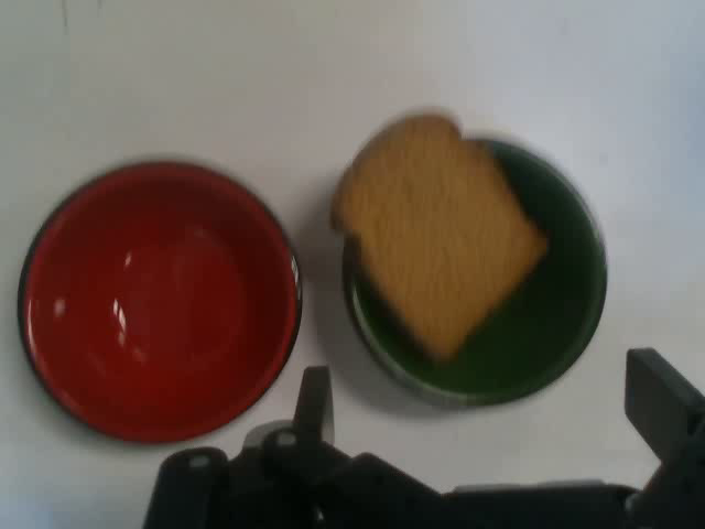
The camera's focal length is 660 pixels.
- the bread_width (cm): 9.9
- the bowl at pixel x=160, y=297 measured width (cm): 15.9
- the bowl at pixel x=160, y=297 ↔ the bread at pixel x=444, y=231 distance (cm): 18.2
